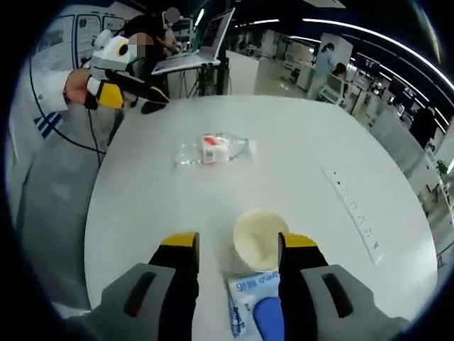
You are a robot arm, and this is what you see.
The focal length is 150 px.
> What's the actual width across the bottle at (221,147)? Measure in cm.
about 6.0 centimetres
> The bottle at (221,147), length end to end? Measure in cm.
about 15.6 centimetres
